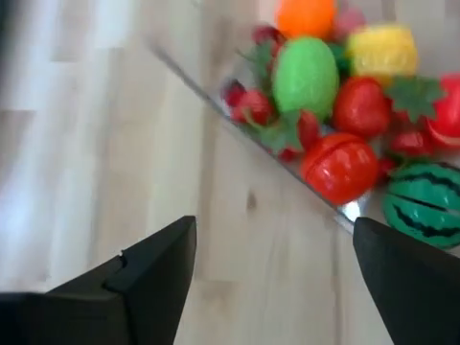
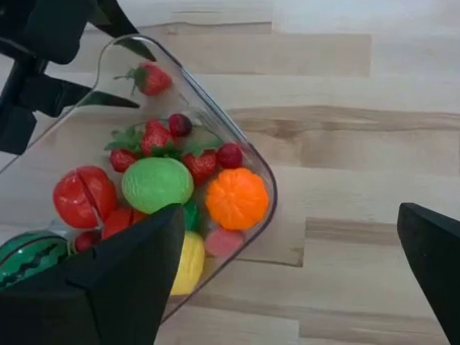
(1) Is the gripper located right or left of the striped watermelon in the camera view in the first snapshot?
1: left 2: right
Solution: 1
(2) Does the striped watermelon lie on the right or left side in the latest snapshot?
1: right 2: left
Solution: 2
